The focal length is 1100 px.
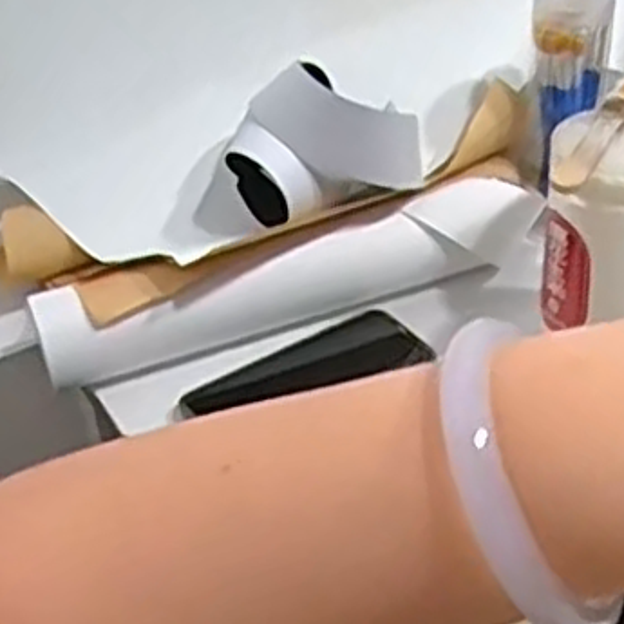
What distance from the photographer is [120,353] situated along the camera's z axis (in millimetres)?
727

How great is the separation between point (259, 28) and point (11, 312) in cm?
30.7

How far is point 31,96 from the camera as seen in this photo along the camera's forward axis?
78.6cm

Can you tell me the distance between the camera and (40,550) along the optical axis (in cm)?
30.4

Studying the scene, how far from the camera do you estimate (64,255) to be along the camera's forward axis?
2.627 ft

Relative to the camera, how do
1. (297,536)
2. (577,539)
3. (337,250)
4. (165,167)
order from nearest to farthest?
(577,539) < (297,536) < (337,250) < (165,167)

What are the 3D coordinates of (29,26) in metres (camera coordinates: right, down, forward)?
(-0.187, -0.189, 0.747)

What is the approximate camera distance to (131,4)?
82.3 centimetres

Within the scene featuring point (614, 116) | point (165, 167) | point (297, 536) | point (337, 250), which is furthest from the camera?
point (165, 167)

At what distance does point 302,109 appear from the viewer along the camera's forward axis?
2.423 feet

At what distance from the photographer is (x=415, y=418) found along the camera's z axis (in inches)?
10.56

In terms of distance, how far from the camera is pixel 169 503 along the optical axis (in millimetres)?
296

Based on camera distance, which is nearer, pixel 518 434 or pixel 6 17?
pixel 518 434

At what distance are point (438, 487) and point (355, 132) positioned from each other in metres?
0.516

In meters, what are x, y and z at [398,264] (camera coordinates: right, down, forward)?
(0.061, -0.033, 0.775)

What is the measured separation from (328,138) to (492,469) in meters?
0.515

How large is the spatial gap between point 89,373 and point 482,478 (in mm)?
509

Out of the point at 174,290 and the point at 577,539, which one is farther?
the point at 174,290

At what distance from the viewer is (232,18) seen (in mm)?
902

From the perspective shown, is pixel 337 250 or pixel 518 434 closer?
pixel 518 434

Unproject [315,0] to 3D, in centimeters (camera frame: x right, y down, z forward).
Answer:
(0.3, -25.8, 93.9)

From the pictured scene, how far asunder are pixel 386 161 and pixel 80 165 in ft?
0.831

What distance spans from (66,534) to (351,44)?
0.734 meters
